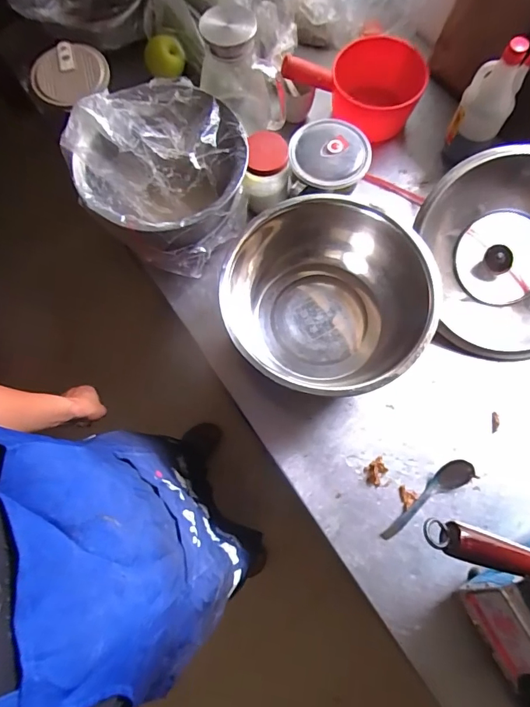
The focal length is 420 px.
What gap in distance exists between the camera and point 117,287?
198.9cm

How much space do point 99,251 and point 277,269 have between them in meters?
1.529

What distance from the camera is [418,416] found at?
72.0 cm

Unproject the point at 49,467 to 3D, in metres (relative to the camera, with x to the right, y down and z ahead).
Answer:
(-0.165, 0.087, 0.323)

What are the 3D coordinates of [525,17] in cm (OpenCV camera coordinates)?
(44.3, -57.2, 71.8)

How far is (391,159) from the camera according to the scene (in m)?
0.854

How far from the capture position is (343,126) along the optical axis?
77.4 cm

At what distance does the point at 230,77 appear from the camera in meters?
0.817

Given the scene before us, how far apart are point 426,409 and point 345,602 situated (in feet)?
3.586

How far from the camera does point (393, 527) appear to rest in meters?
0.671

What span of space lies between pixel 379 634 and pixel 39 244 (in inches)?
83.53

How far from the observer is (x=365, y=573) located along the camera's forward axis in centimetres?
64.7

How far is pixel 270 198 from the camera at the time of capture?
781 millimetres

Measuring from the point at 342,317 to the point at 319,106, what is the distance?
0.471 metres

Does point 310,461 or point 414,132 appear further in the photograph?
point 414,132

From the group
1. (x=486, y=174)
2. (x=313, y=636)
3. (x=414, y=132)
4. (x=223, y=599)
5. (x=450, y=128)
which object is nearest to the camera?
(x=223, y=599)

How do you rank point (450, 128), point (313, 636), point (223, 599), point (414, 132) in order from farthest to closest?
1. point (313, 636)
2. point (414, 132)
3. point (450, 128)
4. point (223, 599)

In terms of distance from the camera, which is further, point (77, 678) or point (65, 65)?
point (65, 65)

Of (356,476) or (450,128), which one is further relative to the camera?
(450,128)

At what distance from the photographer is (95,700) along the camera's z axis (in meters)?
0.295

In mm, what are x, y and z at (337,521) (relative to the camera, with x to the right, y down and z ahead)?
(115, 268, 674)

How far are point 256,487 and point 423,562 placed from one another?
1.141 meters

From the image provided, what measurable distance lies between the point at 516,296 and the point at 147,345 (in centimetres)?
155.7
